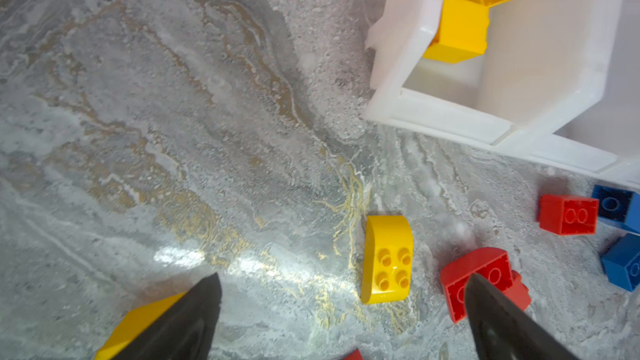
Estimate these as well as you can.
[request] The gripper tips — how far from the red lego at (x=568, y=214)?
[A] 13 cm
[B] 26 cm
[reply] [B]
[request] how much further does the gripper need to advance to be level with the yellow lego at (x=390, y=244)
[A] 8 cm
[B] 12 cm
[C] 32 cm
[D] 20 cm
[reply] [A]
[request] Relative to where the hand is now, is the yellow lego at (x=390, y=244) left or right?
[A] right
[B] left
[reply] [A]
